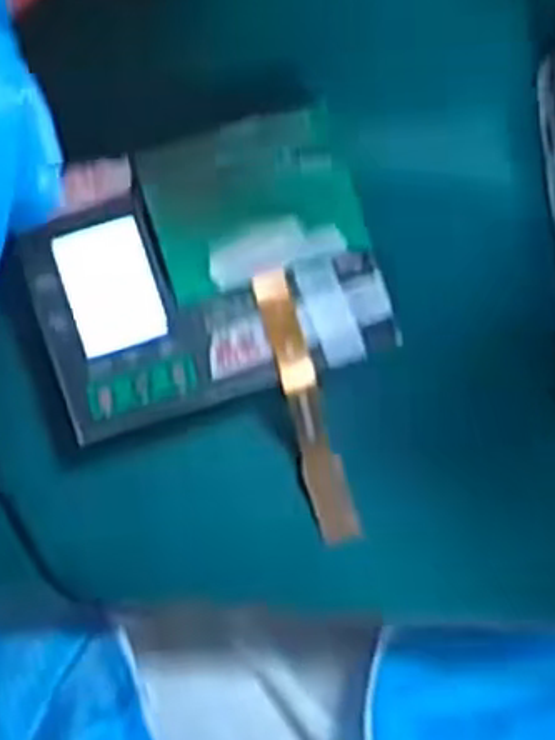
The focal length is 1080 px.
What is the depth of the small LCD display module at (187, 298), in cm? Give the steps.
Edges: (36, 319), (364, 217)
Physical size ≈ 12.5 cm
Apparent size = √((364 - 36)² + (319 - 217)²) = 343 px
Distance = focal length × physical size / apparent size = 1080 × 12.5 / 343 = 39.4 cm
